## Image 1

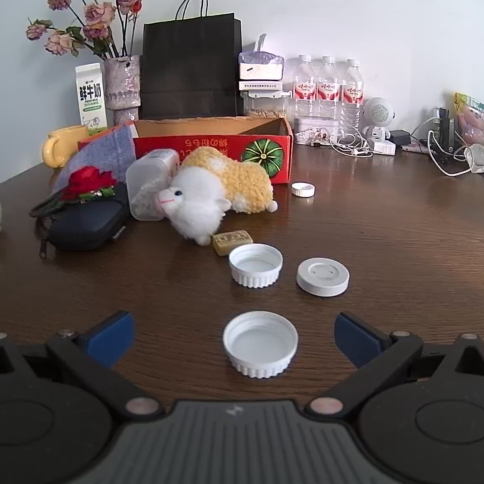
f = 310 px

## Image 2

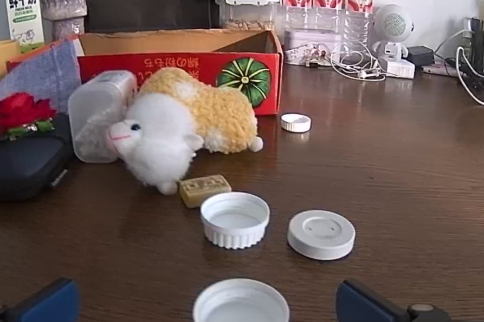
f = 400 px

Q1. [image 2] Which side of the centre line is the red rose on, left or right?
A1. left

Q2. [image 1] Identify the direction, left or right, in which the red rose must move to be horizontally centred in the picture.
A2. right

